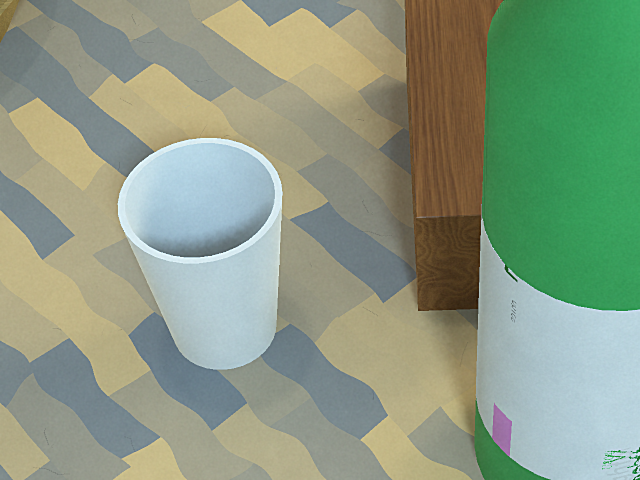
Operator: Give the true size of the cup at (204, 220) along its longest axis.
[A] 0.06 meters
[B] 0.11 meters
[C] 0.19 meters
Robot: [B]
Operator: What's the grasp width for the cup at (204, 220)?
[A] 0.06 meters
[B] 0.10 meters
[C] 0.04 meters
[D] 0.15 meters
Robot: [A]
Operator: Could you estimate how far the cup at (204, 220) is from the camera?
[A] 0.67 meters
[B] 0.42 meters
Robot: [A]
